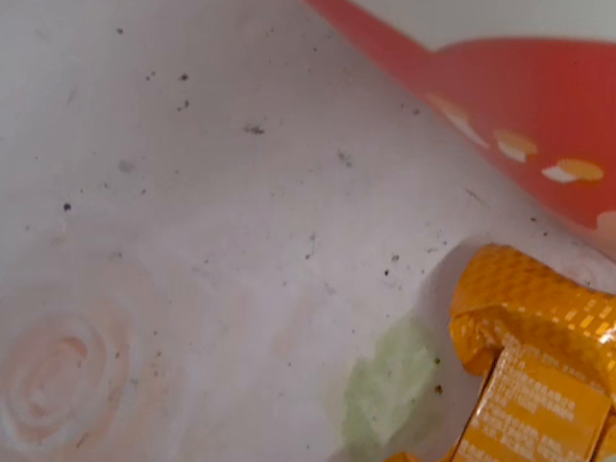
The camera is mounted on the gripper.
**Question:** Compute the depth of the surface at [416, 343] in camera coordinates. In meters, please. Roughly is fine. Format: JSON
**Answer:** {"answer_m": 0.18}

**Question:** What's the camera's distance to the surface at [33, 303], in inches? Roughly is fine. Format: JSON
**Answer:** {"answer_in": 9}

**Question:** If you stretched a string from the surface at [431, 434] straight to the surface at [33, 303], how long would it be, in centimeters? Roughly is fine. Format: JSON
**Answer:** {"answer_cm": 12}

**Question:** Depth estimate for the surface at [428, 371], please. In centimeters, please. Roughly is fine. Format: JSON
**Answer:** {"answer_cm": 18}

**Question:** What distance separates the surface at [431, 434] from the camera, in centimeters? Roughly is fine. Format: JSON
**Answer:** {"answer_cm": 17}

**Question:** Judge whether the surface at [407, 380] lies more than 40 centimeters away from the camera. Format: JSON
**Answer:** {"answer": false}

